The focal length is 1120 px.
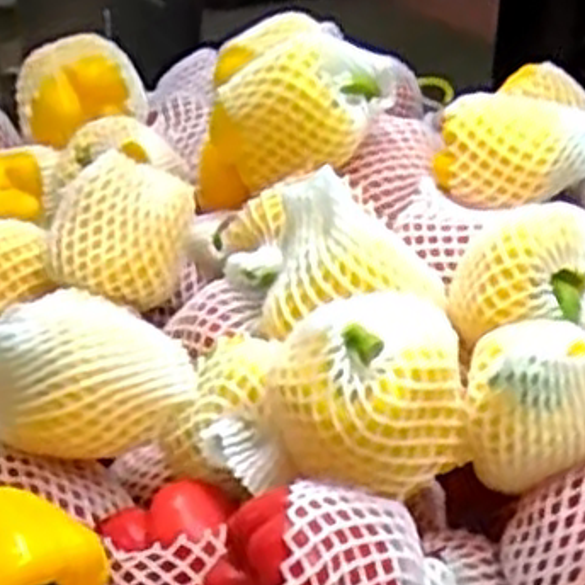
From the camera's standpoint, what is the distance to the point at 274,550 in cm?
51.5

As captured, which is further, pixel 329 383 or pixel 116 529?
pixel 116 529

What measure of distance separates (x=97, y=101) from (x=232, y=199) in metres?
0.17

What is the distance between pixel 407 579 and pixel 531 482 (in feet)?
0.29

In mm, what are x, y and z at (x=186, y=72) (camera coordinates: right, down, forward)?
(-99, -206, 1083)

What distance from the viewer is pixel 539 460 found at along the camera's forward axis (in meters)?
0.55

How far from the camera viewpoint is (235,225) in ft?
2.53

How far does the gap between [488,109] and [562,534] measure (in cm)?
32.0

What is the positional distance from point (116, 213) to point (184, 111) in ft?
0.82

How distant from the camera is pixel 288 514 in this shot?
1.719 feet

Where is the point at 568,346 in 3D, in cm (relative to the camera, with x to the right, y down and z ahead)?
(13.8, 2.6, 55.2)

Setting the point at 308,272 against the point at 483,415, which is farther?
the point at 308,272

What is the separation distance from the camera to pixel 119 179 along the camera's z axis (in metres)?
0.75

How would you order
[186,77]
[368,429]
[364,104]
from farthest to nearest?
[186,77]
[364,104]
[368,429]

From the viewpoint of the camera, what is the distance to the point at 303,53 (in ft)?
2.42

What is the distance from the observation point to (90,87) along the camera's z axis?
928 mm

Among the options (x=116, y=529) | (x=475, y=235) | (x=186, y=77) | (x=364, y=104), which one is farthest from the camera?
(x=186, y=77)

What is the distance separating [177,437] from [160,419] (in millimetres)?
15

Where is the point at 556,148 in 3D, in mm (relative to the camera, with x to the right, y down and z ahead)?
(175, -95, 741)

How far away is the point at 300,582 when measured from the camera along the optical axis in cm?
50.4

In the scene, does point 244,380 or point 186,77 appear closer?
point 244,380

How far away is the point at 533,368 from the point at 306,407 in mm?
114

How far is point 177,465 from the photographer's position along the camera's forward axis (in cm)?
63.2
